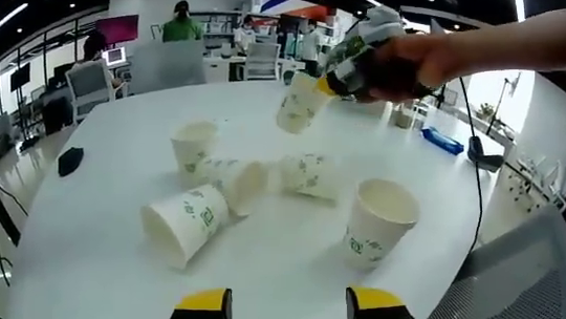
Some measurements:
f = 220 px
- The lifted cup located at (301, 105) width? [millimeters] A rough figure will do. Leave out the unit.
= 55
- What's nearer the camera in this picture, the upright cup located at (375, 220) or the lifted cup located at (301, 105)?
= upright cup
